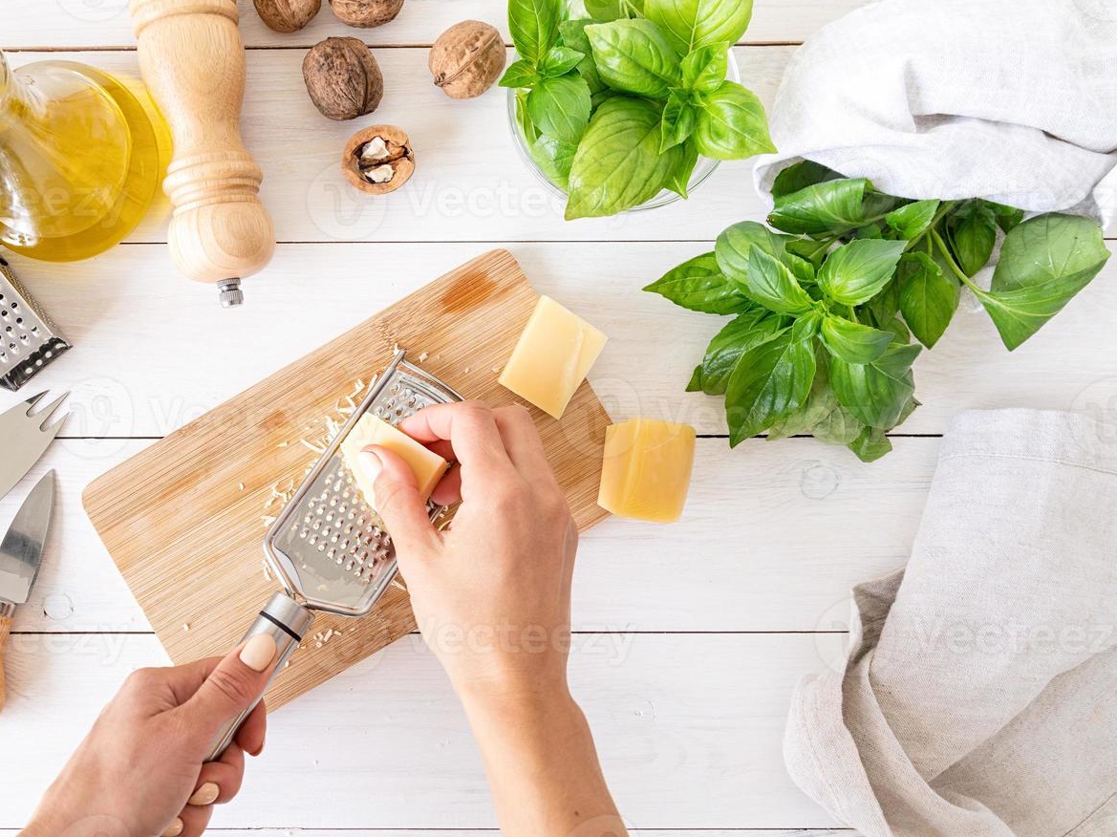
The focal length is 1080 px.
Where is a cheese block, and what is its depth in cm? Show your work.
Location: (551, 358)
Edges: (531, 403), (569, 312)
Span in pixels = √((569 − 531)² + (403 − 312)²) = 99 px
Physical span ≈ 5.1 cm
Depth = focal length × physical span ÷ span in pixels = 1080 × 5.1 ÷ 99 = 55.6 cm
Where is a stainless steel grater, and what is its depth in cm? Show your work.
Location: (336, 530)
Edges: (217, 756), (413, 365)
Span in pixels = √((413 − 217)² + (756 − 365)²) = 437 px
Physical span ≈ 21.6 cm
Depth = focal length × physical span ÷ span in pixels = 1080 × 21.6 ÷ 437 = 53.4 cm
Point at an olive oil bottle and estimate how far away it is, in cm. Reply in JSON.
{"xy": [38, 139], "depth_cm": 52.3}
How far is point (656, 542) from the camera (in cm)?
59.5
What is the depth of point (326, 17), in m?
0.587
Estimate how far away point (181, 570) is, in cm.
57.1
